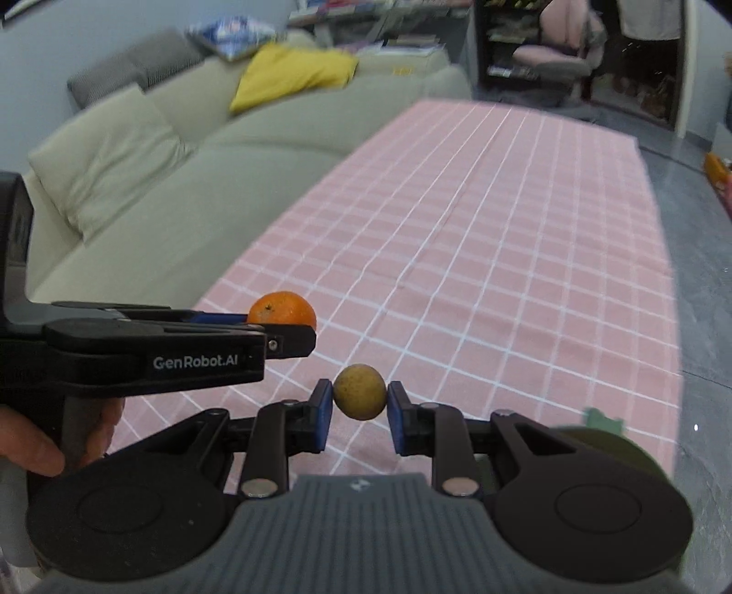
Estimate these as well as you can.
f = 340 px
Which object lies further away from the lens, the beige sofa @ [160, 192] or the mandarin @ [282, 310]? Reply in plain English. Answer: Between the beige sofa @ [160, 192] and the mandarin @ [282, 310], the one lying at greater depth is the beige sofa.
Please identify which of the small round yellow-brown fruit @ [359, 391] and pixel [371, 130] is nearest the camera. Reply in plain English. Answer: Of the small round yellow-brown fruit @ [359, 391] and pixel [371, 130], nearest the camera position is the small round yellow-brown fruit @ [359, 391].
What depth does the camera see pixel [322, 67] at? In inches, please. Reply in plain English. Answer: In camera coordinates, pixel [322, 67] has a depth of 39.9 in.
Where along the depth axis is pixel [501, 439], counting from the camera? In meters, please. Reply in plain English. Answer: In camera coordinates, pixel [501, 439] has a depth of 0.078 m.
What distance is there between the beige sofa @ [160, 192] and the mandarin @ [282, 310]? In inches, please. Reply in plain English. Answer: The beige sofa @ [160, 192] and the mandarin @ [282, 310] sit about 29.3 in from each other.
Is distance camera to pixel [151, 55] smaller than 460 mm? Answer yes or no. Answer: No
